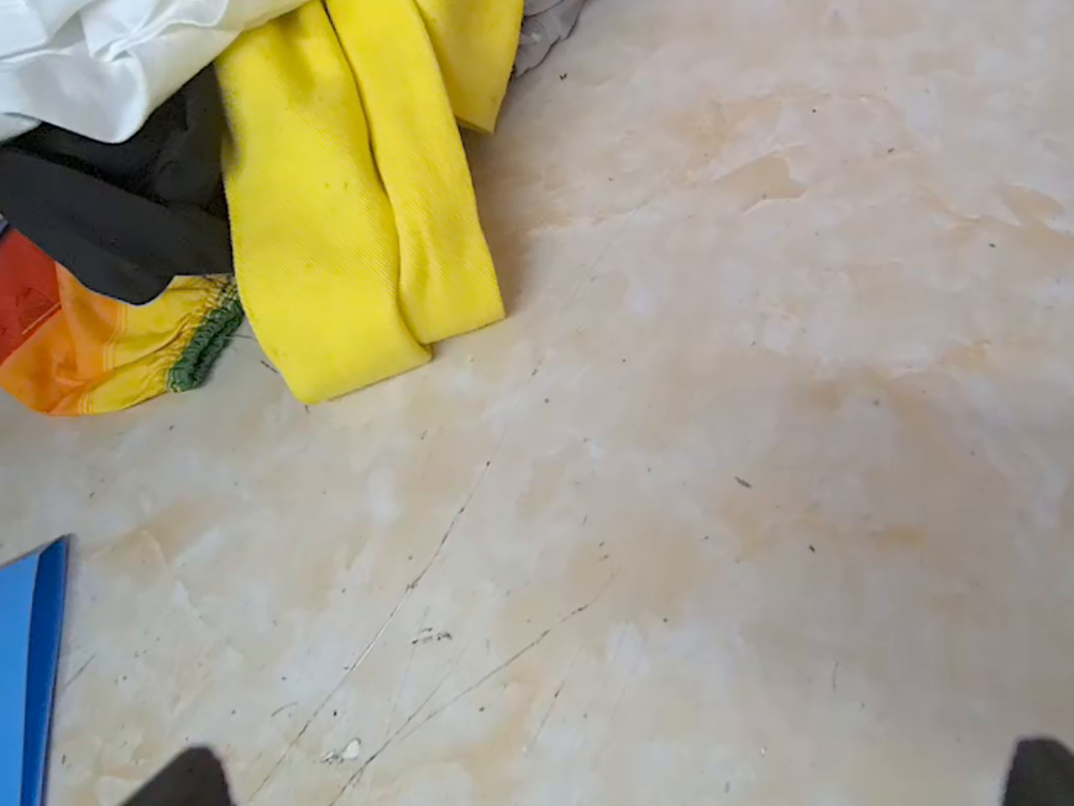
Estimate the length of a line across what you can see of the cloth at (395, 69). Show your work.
True size: about 13.3 cm
Edges: (221, 56), (508, 78)
Apparent size = sqrt((508 - 221)^2 + (78 - 56)^2) = 288 px
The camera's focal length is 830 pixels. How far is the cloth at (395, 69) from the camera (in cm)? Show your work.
Distance from the camera = focal length * true size / apparent size = 830 * 13.3 / 288 = 38.3 cm
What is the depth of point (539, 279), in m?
0.392
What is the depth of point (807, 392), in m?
0.325
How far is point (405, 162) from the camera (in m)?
0.370
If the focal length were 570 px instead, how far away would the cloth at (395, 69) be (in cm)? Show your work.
Distance from the camera = focal length * true size / apparent size = 570 * 13.3 / 288 = 26.3 cm
